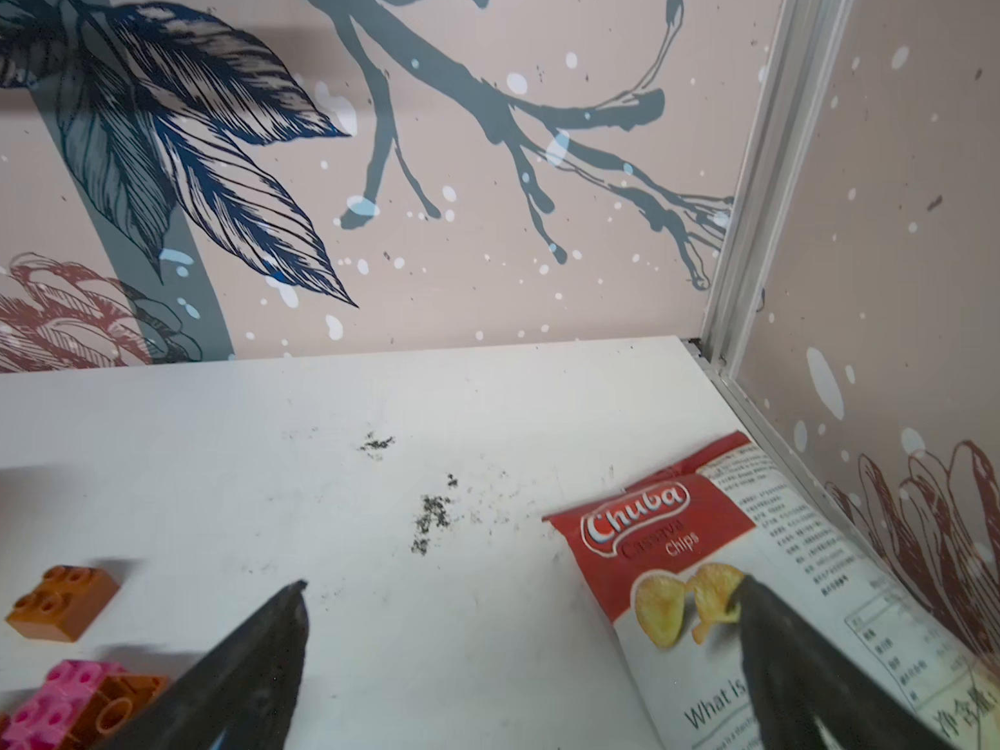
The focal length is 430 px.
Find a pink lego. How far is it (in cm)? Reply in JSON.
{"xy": [38, 724], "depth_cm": 20.5}
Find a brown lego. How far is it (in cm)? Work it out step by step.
Location: (51, 614)
Endpoints: (40, 583), (89, 624)
Size in the image = √((89 - 40)² + (624 - 583)²) = 64 px
Physical size ≈ 3.7 cm
Distance from the camera = focal length × physical size / size in the image = 430 × 3.7 / 64 = 24.9 cm
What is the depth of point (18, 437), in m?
0.378
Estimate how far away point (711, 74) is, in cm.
40.4
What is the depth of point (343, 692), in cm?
23.3
